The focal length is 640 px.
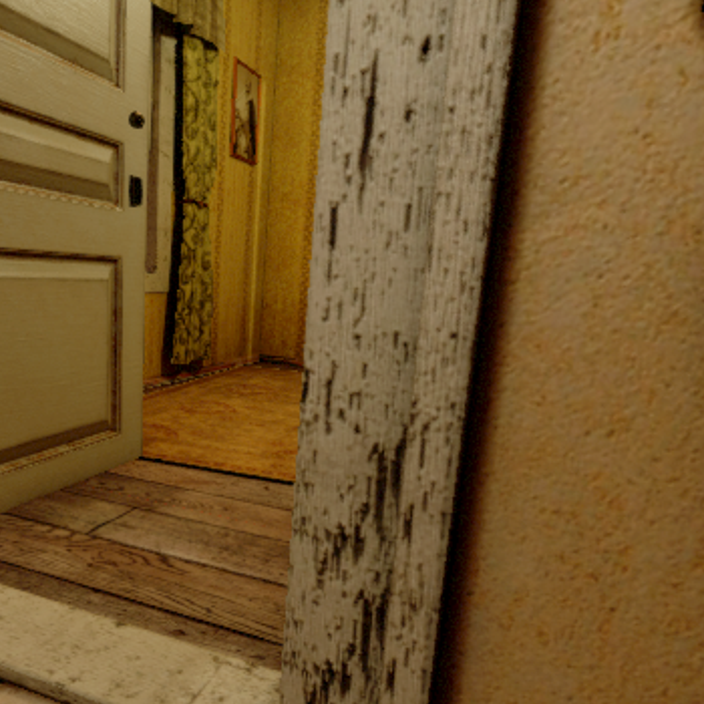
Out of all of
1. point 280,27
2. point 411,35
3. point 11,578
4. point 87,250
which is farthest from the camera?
point 280,27

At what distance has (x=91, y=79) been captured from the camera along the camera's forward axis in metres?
1.93

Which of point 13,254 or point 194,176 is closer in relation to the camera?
point 13,254

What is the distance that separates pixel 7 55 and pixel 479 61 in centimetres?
144

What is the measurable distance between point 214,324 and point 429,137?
403 cm

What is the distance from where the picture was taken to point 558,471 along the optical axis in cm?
76

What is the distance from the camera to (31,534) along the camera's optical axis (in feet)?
5.37

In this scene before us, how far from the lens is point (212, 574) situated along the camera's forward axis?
153cm

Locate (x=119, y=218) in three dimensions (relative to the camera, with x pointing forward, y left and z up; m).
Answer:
(2.11, 0.78, 0.44)

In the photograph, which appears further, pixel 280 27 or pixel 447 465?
pixel 280 27

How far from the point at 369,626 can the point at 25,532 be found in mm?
1244

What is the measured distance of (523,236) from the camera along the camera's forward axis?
0.75 m

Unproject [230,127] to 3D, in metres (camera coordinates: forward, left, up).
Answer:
(4.61, 0.88, 1.55)

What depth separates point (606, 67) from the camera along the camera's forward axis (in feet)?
2.37

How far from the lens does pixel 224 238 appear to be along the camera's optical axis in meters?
4.67

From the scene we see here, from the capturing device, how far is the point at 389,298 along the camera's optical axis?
2.59 ft

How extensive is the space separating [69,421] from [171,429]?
36.8 inches

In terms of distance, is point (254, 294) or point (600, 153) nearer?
point (600, 153)

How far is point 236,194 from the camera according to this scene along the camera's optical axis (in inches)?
189

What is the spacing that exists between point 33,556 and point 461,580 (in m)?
1.21

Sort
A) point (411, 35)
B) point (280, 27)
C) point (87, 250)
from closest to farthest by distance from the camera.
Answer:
point (411, 35)
point (87, 250)
point (280, 27)

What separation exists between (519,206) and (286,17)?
5.10 metres

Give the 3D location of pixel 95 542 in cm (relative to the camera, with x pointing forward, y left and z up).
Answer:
(163, 70, -52)
